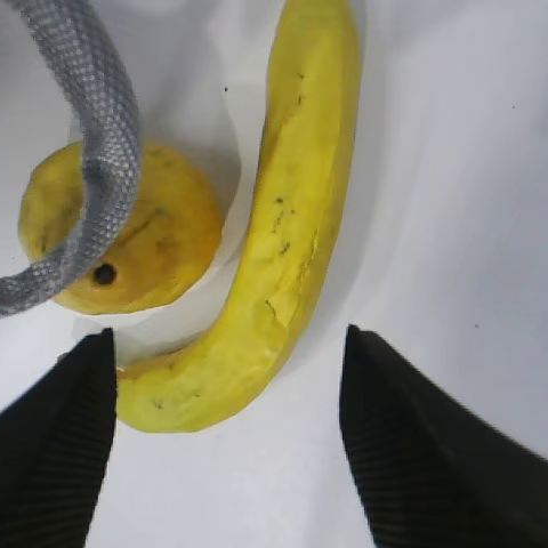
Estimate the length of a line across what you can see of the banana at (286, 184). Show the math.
Physical size ≈ 17.1 cm
Edge pixels: (176, 430), (356, 30)
Size in pixels = √((356 − 176)² + (430 − 30)²) = 439 px
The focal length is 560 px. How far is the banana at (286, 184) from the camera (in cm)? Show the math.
Depth = focal length × physical size / size in pixels = 560 × 17.1 / 439 = 21.8 cm
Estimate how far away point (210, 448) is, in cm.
26.4
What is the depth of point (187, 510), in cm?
27.1
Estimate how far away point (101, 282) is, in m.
0.174
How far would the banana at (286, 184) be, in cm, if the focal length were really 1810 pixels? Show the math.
Depth = focal length × physical size / size in pixels = 1810 × 17.1 / 439 = 70.5 cm
